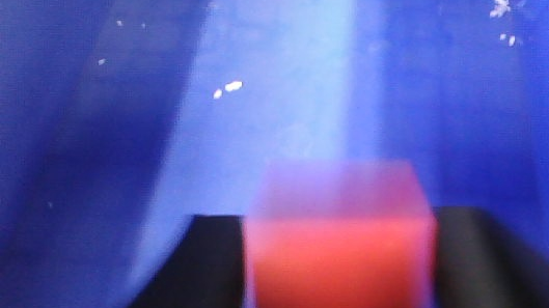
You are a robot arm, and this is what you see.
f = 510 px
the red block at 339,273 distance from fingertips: 26 mm
